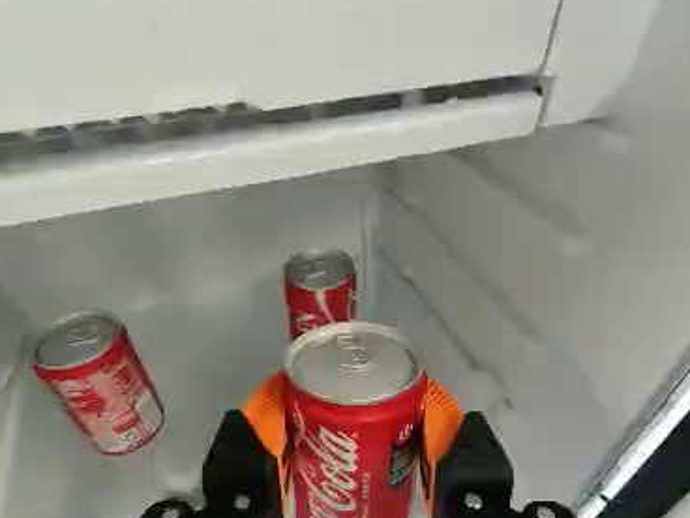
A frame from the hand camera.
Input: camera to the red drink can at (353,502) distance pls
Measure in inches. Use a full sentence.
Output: Relative to the camera, the red drink can at (353,502) sits at a depth of 6.8 in.
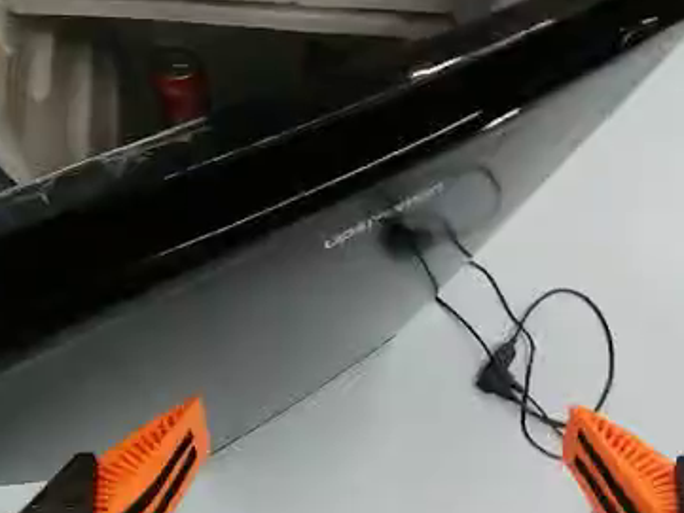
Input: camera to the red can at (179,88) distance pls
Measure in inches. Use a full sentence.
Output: Relative to the camera, the red can at (179,88) sits at a depth of 21.4 in.
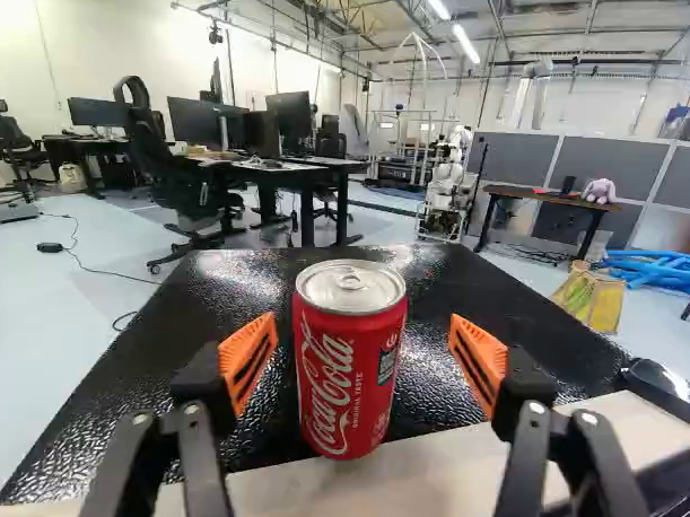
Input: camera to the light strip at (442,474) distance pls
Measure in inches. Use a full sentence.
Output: Relative to the camera, the light strip at (442,474) sits at a depth of 5.6 in.
